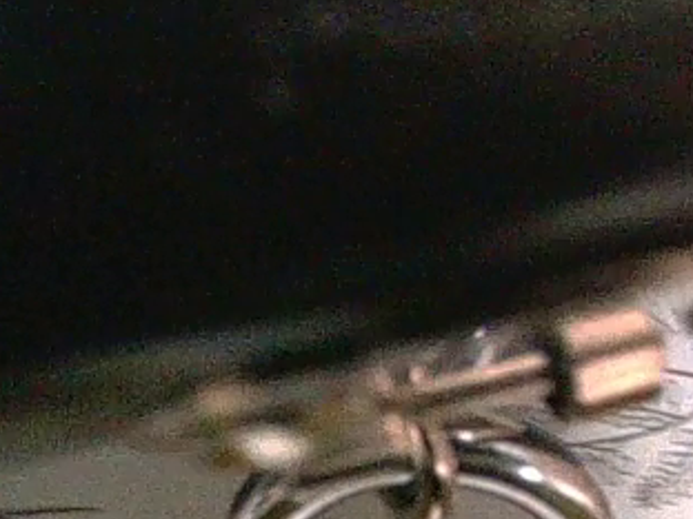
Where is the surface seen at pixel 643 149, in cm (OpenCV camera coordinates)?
(3.9, -1.5, 11.2)

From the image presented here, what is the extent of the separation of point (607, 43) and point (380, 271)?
4.6 centimetres

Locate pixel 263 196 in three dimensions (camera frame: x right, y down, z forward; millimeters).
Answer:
(-9, -7, 98)

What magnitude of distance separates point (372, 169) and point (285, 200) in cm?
1.1

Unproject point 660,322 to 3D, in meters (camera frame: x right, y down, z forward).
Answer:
(0.043, 0.008, 0.113)

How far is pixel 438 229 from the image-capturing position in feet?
0.336

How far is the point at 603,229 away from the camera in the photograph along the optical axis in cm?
10.8

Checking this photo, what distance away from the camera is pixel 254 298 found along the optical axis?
0.096 m

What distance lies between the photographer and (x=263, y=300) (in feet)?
0.314

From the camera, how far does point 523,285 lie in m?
0.103

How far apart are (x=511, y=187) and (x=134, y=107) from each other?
44 millimetres

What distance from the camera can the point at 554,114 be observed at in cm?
11.0

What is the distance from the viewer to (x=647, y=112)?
0.113 meters

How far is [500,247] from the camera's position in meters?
0.104

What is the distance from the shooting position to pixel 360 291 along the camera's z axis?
3.84 inches
